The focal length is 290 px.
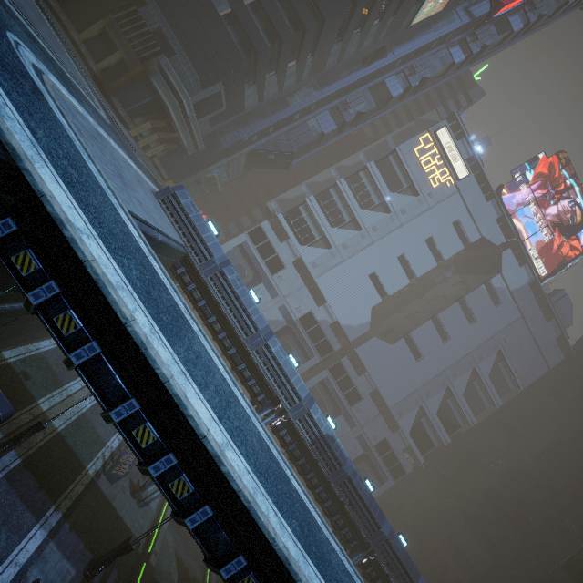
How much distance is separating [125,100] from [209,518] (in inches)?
1303

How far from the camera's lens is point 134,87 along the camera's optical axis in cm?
2672

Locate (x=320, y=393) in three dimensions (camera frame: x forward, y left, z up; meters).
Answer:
(48.16, -4.74, -16.93)

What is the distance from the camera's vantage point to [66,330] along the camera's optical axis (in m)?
5.59

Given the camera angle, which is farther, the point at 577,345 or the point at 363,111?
the point at 577,345

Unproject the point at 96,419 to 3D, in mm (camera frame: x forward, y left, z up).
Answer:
(21062, 14118, -9248)

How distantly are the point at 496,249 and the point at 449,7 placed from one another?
39965 mm

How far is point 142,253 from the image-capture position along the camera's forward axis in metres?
8.45

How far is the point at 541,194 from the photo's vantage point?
176 feet

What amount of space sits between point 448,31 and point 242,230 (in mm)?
45038

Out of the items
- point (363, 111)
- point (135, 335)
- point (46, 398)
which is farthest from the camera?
point (363, 111)

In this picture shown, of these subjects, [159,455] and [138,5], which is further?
[138,5]

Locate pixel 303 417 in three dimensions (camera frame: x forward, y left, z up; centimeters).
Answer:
(2142, -90, -927)

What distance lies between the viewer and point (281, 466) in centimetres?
941

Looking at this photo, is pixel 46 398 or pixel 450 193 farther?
pixel 450 193

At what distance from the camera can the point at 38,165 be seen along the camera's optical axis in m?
5.33

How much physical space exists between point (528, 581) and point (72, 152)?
61689mm

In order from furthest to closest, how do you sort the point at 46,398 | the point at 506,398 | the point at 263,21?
the point at 506,398
the point at 263,21
the point at 46,398

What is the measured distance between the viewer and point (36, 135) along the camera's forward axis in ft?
19.8

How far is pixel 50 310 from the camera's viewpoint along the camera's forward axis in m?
5.54

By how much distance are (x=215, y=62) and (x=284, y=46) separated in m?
7.49

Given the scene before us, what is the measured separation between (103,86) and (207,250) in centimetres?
2023

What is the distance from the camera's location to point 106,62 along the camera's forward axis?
1029 inches
